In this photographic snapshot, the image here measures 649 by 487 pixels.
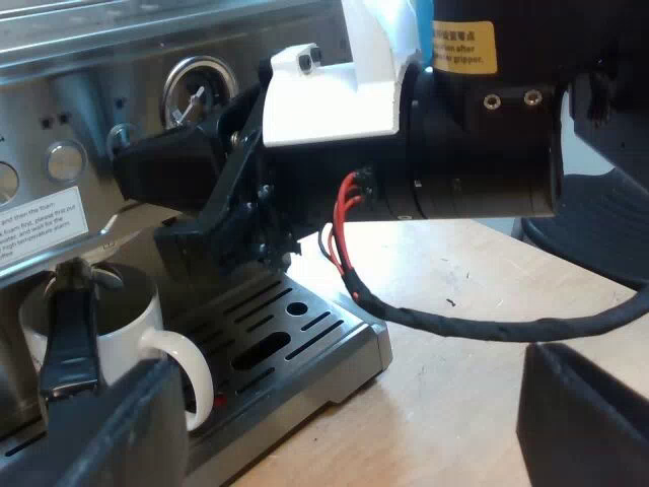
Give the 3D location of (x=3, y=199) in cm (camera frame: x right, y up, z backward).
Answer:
(-13.5, 2.4, -25.4)

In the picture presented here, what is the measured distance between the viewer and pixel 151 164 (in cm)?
25.7

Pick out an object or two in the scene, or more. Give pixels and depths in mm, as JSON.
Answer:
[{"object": "mug", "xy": [127, 330], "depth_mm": 363}]

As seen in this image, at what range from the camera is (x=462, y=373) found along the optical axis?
0.55 meters

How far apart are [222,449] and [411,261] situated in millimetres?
353

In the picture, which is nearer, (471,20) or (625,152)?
(471,20)

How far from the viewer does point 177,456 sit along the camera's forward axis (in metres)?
0.11

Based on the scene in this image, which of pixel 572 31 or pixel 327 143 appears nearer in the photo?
pixel 572 31

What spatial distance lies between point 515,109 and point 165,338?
0.26 metres

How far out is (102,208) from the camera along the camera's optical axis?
0.29m

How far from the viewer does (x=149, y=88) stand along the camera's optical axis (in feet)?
0.93

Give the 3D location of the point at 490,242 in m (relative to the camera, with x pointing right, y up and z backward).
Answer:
(0.189, 0.019, -0.738)

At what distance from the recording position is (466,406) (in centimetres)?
52.3

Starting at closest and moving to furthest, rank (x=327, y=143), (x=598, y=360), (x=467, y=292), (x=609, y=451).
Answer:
1. (x=609, y=451)
2. (x=327, y=143)
3. (x=598, y=360)
4. (x=467, y=292)

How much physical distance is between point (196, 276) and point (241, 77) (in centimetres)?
15.9

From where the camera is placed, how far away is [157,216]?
0.32 m

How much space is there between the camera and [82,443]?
8.5 centimetres

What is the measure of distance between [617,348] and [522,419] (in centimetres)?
52.9
